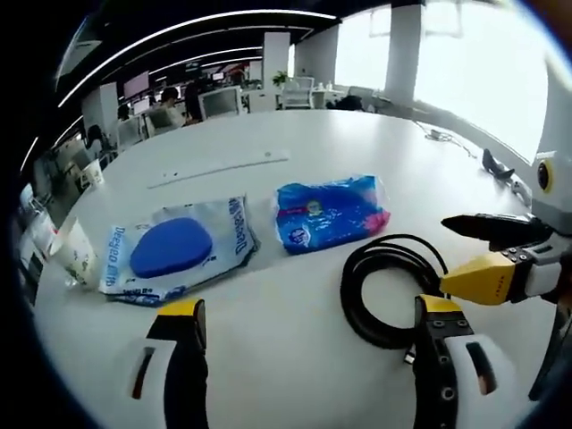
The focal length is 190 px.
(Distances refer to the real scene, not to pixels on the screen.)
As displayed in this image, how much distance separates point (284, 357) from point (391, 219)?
20.5cm

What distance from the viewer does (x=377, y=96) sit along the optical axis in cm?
212.1

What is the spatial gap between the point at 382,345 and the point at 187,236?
8.64 inches

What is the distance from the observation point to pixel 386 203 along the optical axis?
259mm

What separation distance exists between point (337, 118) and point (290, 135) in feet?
1.09

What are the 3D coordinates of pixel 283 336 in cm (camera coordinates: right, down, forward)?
(-1.6, 9.0, 12.7)

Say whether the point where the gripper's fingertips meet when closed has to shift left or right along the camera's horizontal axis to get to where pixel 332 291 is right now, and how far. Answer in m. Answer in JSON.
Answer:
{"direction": "right", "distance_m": 0.027}

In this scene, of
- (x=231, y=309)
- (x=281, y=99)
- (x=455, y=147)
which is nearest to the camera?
(x=231, y=309)

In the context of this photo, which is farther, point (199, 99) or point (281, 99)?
point (281, 99)

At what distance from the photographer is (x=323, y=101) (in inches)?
103.00

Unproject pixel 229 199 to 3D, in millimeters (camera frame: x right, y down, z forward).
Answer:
(-96, -26, 228)

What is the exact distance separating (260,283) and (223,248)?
0.05 meters

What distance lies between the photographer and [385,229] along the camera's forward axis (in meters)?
0.22

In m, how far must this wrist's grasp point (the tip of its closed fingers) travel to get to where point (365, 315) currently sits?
0.06

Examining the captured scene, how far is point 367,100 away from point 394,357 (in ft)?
9.21

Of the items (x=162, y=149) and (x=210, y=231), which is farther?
(x=162, y=149)

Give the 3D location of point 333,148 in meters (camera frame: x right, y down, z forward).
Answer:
(0.068, -0.162, 0.406)

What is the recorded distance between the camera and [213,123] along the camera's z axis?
653mm

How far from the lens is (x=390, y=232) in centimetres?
21.4

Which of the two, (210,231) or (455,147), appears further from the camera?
(455,147)

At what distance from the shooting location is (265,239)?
20.3cm

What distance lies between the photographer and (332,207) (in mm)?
225

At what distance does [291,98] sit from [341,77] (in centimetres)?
155.1

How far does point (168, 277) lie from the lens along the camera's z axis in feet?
0.49

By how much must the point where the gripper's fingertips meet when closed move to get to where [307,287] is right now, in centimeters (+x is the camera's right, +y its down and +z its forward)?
(0.5, 0.9, 3.7)

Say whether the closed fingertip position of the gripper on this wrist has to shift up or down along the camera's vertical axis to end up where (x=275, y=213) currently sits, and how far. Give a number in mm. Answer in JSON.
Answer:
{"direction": "up", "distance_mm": 58}

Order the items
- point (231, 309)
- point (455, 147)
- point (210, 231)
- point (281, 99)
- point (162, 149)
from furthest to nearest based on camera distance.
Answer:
point (281, 99)
point (455, 147)
point (162, 149)
point (210, 231)
point (231, 309)
